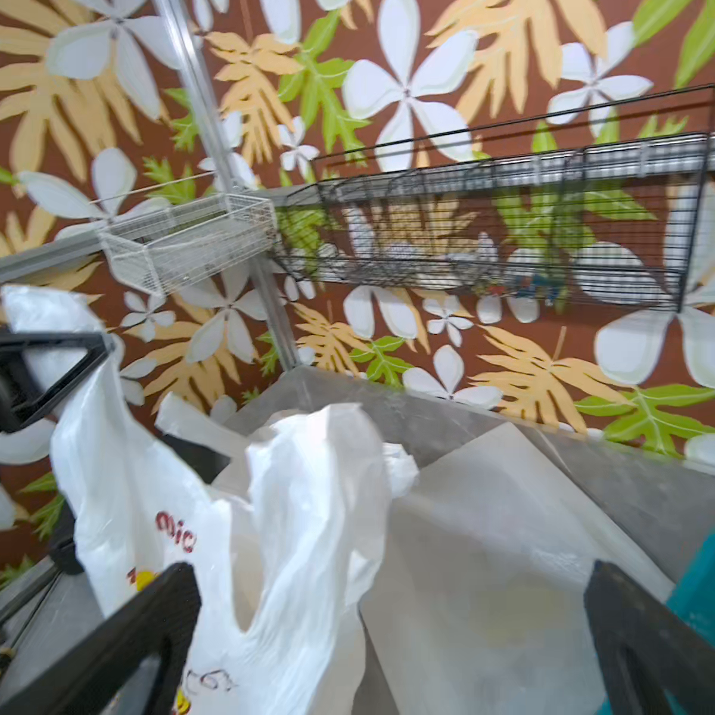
Q1. I want to know how far the bag near (282, 552) is from the camera. Use a full sentence.
A1. Along the camera's viewing axis, the bag near (282, 552) is 17.9 cm out.

Q2. Must the jaws be moved left so they line up with the bag near (282, 552)?
A2. yes

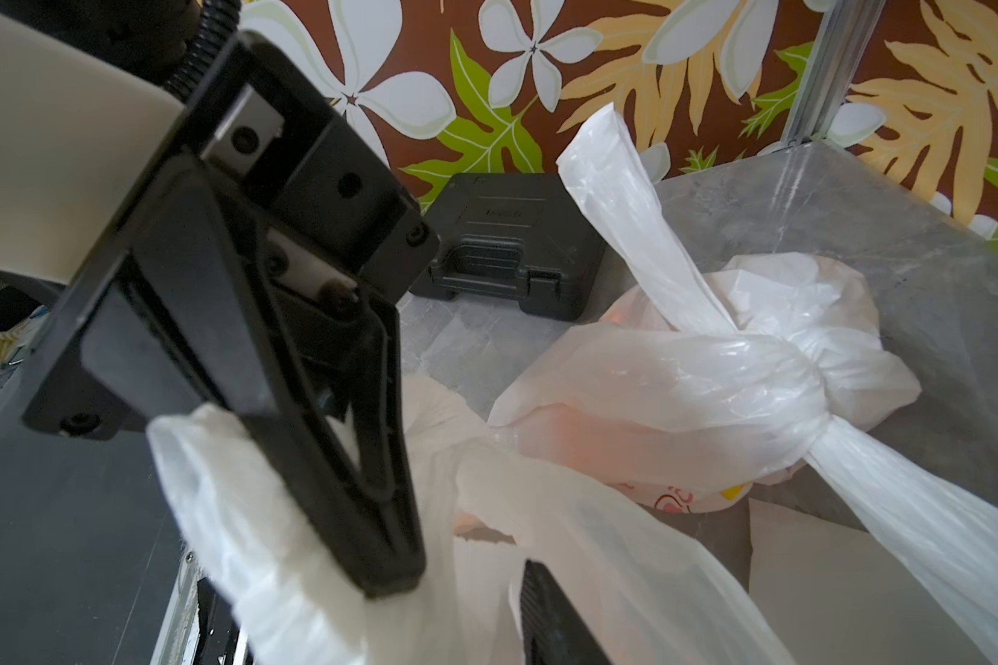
Q3. I want to know how far the black case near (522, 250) is from the camera. Use a full sentence.
A3. Along the camera's viewing axis, the black case is 45.0 cm out.

Q4. Must the jaws be moved left so they line up with the black case?
A4. no

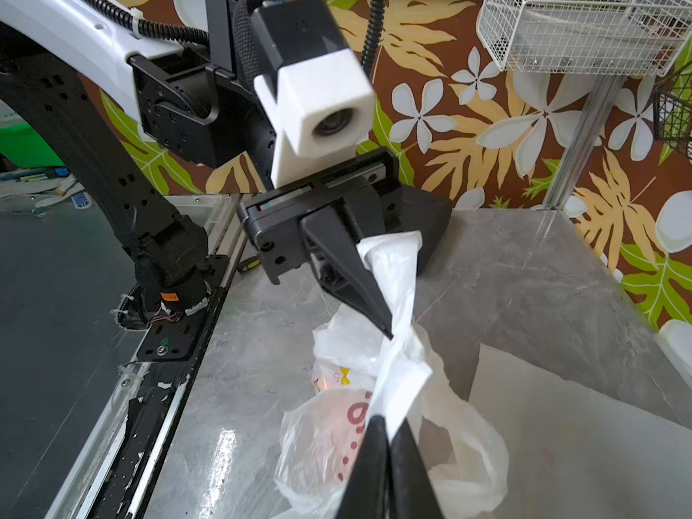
Q5. I want to know how far the translucent white cartoon-printed plastic bag near (407, 390) is from the camera. Use a full sentence.
A5. Along the camera's viewing axis, the translucent white cartoon-printed plastic bag near (407, 390) is 9.2 cm out.

